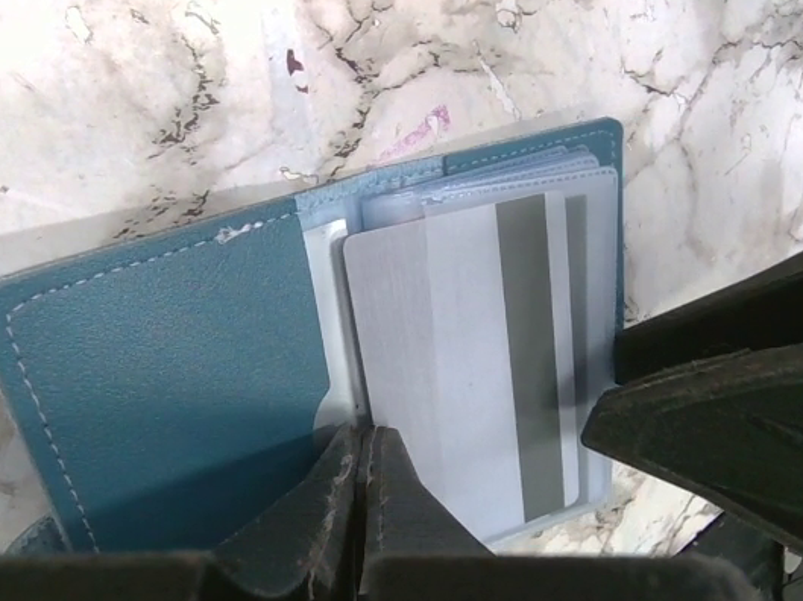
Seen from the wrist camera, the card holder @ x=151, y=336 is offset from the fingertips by 37 mm left.
